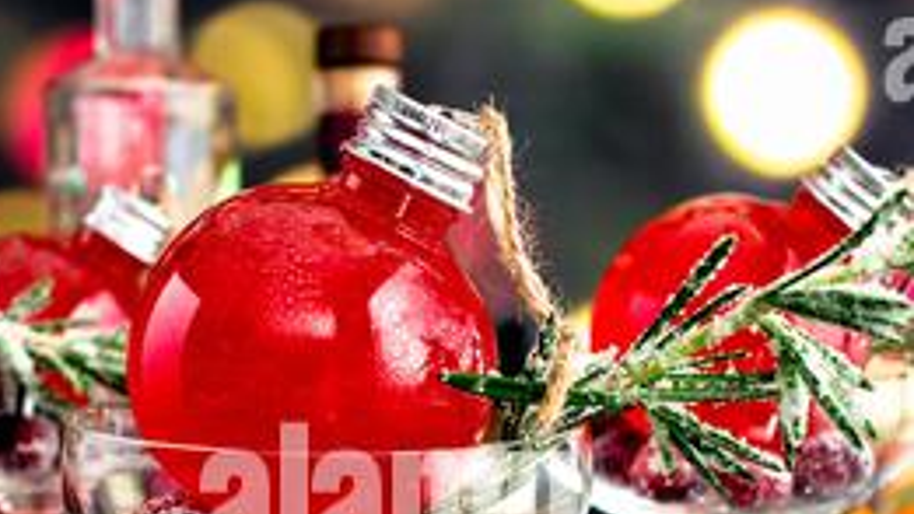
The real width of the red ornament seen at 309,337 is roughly 6.5 cm.
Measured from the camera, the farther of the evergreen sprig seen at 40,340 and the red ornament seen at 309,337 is the evergreen sprig.
